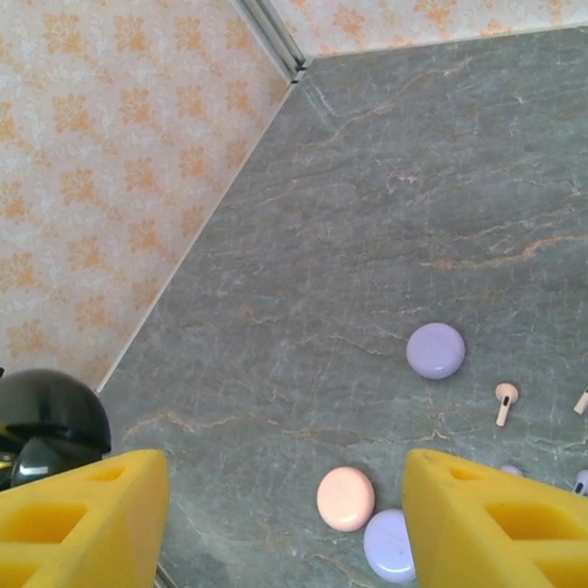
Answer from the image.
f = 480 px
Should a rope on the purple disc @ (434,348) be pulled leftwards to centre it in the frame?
yes
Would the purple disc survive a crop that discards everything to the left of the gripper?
yes
